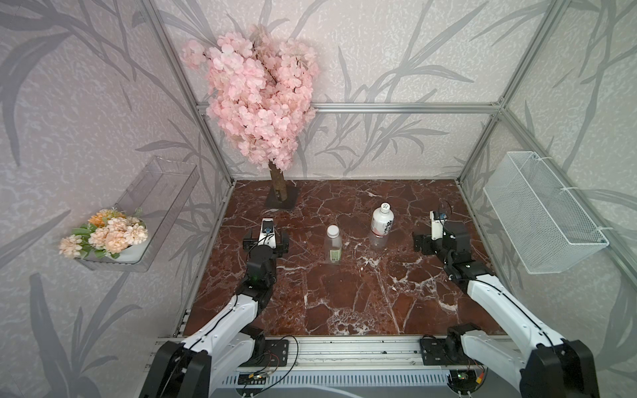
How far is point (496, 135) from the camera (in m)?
1.02
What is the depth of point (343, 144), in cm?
112.4
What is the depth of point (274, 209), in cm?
111.3
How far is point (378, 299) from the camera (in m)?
0.86
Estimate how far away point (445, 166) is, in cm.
122.8
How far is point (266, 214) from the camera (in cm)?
109.6
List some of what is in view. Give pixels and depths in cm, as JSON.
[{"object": "small clear bottle upright", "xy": [333, 239], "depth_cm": 91.4}, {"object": "dark metal tree base plate", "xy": [272, 201], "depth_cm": 113.5}, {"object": "pink blossom artificial tree", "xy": [271, 115], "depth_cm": 65.0}]
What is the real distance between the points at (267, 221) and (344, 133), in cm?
56.5
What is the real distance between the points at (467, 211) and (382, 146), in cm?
49.1
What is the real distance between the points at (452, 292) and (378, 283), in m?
0.27
